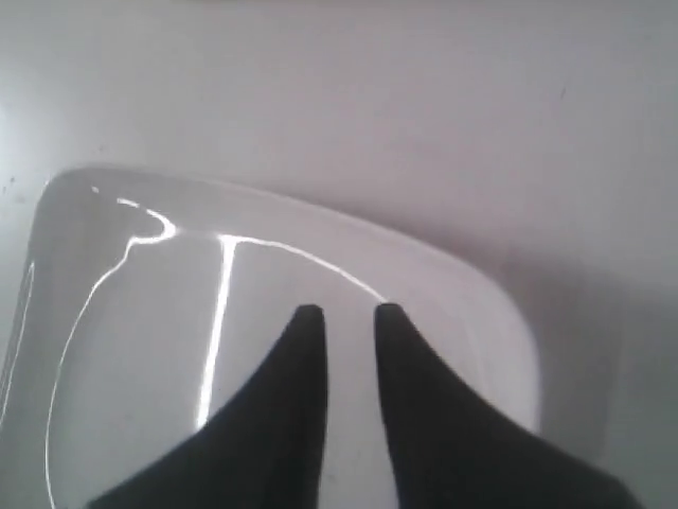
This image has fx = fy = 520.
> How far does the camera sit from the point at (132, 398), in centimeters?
25.0 centimeters
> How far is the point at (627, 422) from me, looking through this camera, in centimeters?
17.5 centimeters
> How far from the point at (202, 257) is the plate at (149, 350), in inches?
2.0 inches
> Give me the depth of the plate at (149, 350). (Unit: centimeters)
25.1 centimeters
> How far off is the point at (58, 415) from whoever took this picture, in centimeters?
26.6 centimeters
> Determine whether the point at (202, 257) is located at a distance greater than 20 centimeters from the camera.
yes
